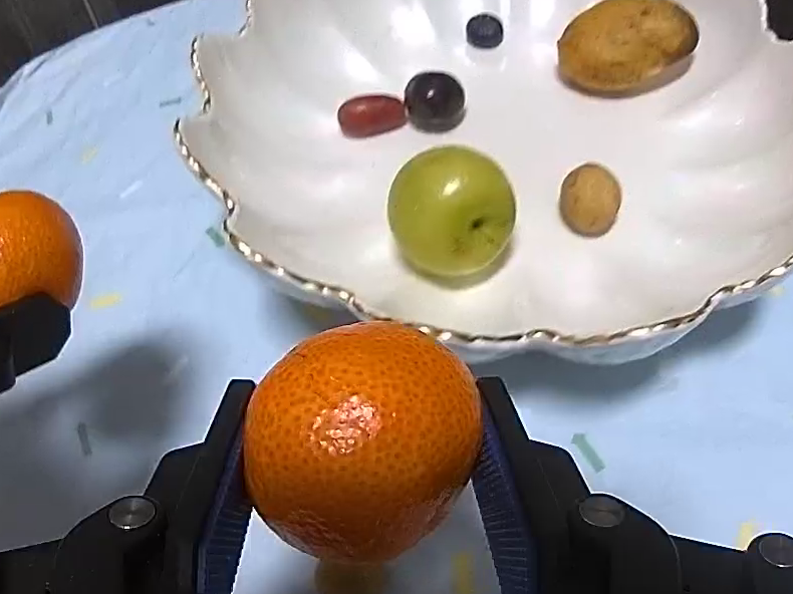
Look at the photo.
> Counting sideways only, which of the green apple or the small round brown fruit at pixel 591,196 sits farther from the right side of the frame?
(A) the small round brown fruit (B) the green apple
(B) the green apple
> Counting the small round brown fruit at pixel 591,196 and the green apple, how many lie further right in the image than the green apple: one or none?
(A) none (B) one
(B) one
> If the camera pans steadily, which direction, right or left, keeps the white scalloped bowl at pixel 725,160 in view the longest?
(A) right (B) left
(A) right
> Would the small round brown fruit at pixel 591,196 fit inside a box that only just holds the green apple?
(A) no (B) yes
(B) yes
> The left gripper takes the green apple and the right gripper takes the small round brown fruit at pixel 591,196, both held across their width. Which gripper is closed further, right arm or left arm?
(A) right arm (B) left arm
(A) right arm
